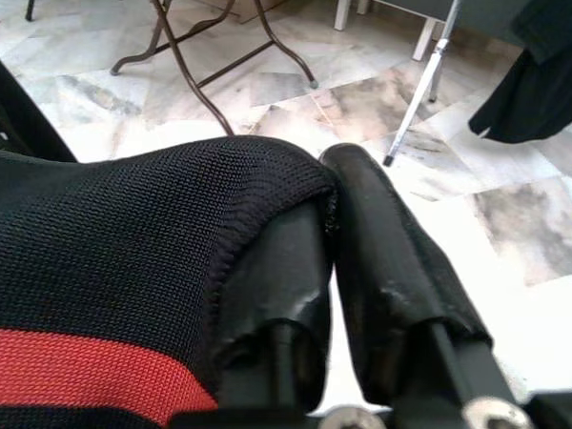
| further back: the spot at pixel (96, 194) or the spot at pixel (336, 121) | the spot at pixel (336, 121) |
| estimated depth of the spot at pixel (84, 259) | 3 inches |
| the spot at pixel (404, 400) or the spot at pixel (112, 93) farther away | the spot at pixel (112, 93) |
| the spot at pixel (40, 293) depth | 3 inches |
| dist the spot at pixel (40, 293) to the spot at pixel (96, 194) | 1 inch |
